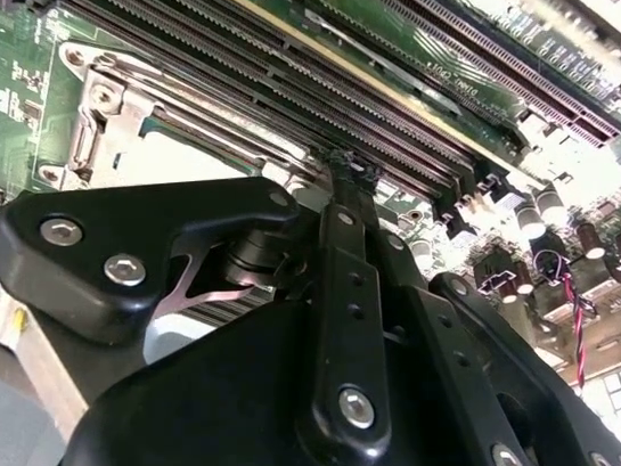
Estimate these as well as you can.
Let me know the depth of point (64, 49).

13.2 centimetres

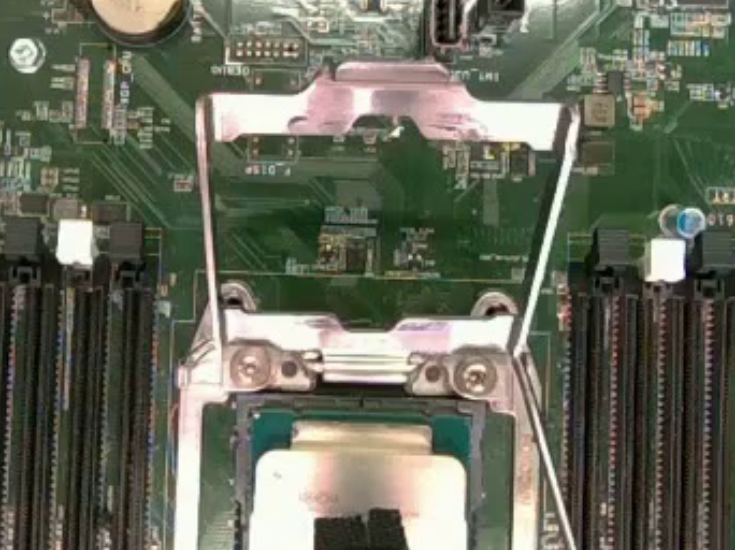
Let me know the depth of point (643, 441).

18.4 centimetres

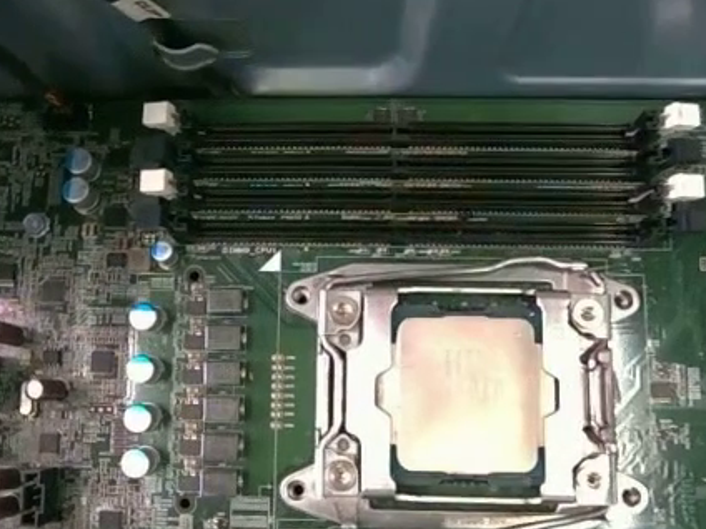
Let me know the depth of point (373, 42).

18.9 centimetres

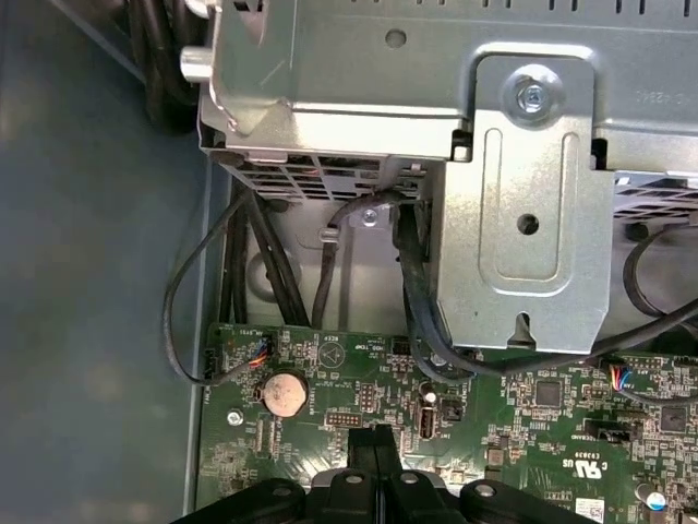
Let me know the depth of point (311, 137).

12.6 centimetres

